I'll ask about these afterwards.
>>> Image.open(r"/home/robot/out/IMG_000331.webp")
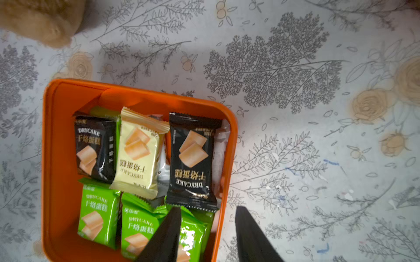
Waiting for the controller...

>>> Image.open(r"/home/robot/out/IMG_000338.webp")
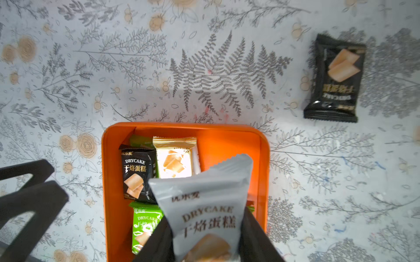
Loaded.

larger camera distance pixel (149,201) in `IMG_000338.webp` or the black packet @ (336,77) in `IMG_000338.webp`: pixel (149,201) in `IMG_000338.webp`
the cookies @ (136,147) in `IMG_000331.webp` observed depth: 6.0 inches
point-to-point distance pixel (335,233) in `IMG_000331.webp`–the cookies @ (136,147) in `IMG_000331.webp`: 8.6 inches
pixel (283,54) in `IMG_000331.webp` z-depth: 5.7 inches
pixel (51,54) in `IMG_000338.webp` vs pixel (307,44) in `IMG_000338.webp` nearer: pixel (307,44) in `IMG_000338.webp`
